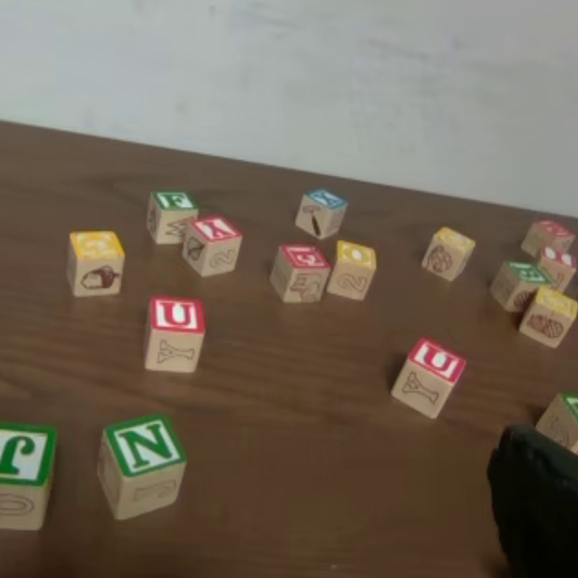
Would pulling the cube located at 433,367 toward the block located at 144,457 mean dragging it to the left in the image?
Options: yes | no
yes
Which way, left or right, would the cube located at 433,367 travel in the picture if someone kicked it straight away from the block located at 144,457?
Options: right | left
right
